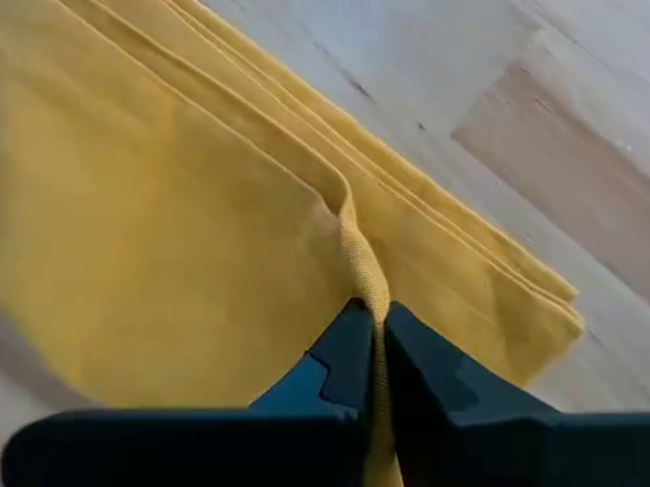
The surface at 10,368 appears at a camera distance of 0.16 metres.
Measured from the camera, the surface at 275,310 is 0.14 metres away.
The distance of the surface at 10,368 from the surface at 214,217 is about 0.10 metres.
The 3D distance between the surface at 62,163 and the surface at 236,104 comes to 0.06 metres.
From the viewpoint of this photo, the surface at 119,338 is 0.15 metres away.
